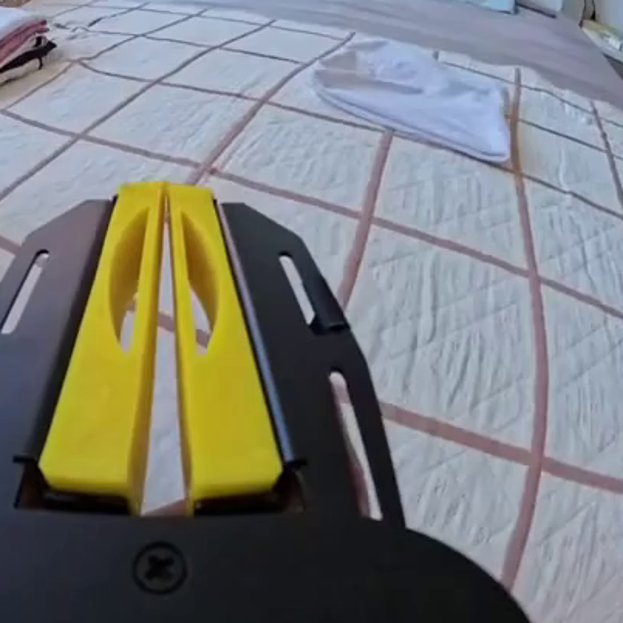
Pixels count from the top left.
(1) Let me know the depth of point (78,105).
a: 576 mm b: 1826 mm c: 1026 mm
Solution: a
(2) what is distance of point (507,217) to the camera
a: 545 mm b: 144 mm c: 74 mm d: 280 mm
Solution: a
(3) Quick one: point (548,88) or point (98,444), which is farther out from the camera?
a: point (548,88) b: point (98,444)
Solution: a
